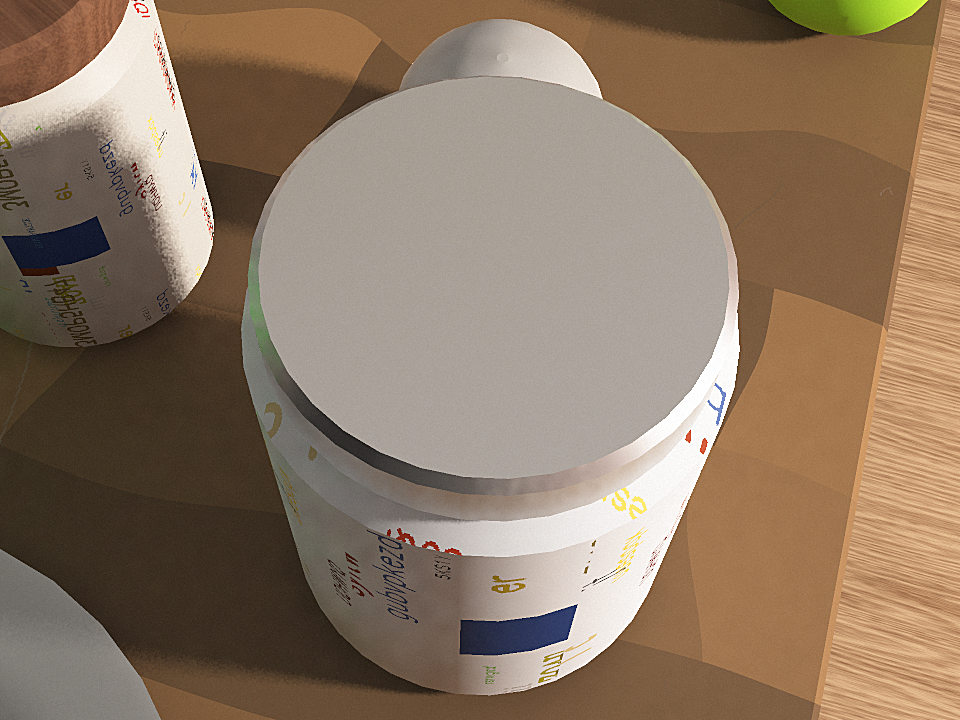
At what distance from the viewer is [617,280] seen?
0.218 meters

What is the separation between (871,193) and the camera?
0.375 m

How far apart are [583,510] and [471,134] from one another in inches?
2.71

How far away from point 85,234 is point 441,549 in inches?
5.19

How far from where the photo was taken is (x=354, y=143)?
9.07 inches

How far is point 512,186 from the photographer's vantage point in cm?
22.7

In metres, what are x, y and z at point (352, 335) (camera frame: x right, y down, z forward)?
(-0.021, -0.004, 0.213)

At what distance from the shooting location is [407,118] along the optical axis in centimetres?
23.3

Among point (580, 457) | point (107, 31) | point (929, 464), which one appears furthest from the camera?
point (929, 464)

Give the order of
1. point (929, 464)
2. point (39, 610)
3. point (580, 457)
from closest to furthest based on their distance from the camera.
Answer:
point (580, 457) < point (39, 610) < point (929, 464)

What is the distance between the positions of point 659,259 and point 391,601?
0.084 m

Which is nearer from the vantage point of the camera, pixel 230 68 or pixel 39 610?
pixel 39 610

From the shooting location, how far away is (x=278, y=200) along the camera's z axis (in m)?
0.224

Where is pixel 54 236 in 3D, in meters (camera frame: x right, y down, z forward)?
(-0.096, -0.028, 0.296)

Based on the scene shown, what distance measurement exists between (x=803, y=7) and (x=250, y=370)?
0.223 metres

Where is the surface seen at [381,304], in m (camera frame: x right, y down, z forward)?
(-0.016, -0.009, 0.215)

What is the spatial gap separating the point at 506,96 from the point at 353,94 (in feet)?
0.526

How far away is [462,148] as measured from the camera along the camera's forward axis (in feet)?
0.756

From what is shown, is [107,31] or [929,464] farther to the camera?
[929,464]

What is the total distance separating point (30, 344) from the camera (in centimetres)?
34.7

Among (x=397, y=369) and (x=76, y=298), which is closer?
(x=397, y=369)

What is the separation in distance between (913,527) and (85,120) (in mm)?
863

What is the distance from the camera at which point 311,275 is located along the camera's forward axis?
21.8 cm
